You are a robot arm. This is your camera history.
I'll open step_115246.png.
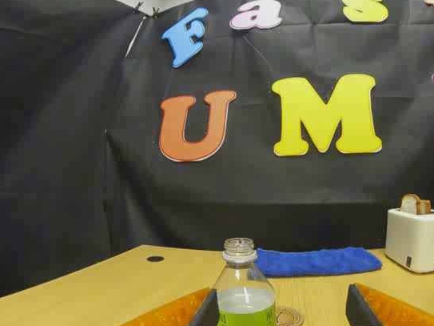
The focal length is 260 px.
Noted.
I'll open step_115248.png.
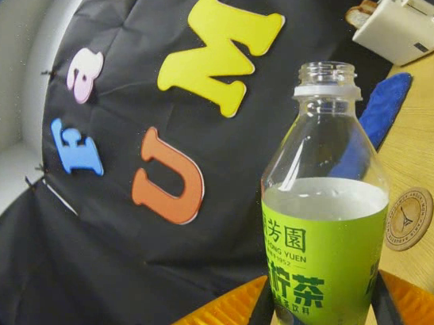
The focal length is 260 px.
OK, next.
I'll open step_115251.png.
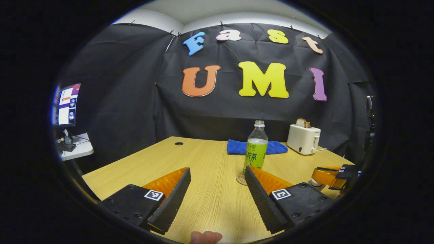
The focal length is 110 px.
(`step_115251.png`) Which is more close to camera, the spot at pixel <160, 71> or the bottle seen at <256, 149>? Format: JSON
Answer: {"value": "bottle seen at <256, 149>"}
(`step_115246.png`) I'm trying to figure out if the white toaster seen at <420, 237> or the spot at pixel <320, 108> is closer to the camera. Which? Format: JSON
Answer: {"value": "white toaster seen at <420, 237>"}
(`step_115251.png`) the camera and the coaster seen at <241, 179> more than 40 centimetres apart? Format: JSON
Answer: {"value": false}
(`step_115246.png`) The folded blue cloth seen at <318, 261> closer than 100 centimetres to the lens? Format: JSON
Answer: {"value": true}
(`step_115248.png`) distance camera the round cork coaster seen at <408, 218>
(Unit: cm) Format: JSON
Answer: {"value_cm": 23.4}
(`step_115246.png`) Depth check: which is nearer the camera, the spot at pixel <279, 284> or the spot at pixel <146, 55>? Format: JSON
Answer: {"value": "spot at pixel <279, 284>"}
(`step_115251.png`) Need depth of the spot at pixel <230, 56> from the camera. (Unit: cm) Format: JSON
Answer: {"value_cm": 63.9}
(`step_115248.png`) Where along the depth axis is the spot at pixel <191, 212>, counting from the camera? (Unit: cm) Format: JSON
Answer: {"value_cm": 76.5}
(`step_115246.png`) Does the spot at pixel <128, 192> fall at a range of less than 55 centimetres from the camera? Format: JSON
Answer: {"value": false}
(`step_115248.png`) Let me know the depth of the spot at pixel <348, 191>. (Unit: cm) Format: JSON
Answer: {"value_cm": 8.3}
